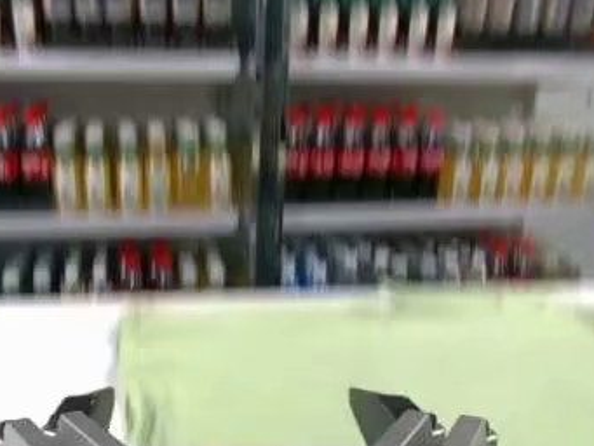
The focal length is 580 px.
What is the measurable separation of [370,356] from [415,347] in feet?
0.13

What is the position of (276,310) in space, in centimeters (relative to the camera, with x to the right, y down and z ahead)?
(-2.0, 7.8, 50.9)

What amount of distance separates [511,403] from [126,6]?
1.05 metres

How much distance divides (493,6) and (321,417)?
115.8cm

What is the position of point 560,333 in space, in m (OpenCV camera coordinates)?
(0.213, 0.092, 0.509)

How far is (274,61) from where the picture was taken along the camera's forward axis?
1.13 metres

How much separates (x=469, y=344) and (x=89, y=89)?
105.5cm

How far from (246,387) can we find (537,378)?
0.693 ft

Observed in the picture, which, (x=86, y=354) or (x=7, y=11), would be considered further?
(x=7, y=11)

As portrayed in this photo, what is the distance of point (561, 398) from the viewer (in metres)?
0.42

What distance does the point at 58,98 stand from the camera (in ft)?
4.04

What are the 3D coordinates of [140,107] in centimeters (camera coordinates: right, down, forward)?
(-36.1, -26.5, 129.5)

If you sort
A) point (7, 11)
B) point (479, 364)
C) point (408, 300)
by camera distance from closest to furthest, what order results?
point (479, 364)
point (408, 300)
point (7, 11)

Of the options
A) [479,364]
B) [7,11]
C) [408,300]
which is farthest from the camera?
[7,11]

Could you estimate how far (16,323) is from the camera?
1.496 feet

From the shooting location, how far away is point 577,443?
378mm

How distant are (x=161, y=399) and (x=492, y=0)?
1.20m

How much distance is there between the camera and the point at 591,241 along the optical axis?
1.70 meters

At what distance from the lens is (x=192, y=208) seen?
1.22 m

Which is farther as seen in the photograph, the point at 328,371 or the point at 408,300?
the point at 408,300

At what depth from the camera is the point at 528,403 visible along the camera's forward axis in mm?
412

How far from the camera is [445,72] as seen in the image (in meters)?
1.29
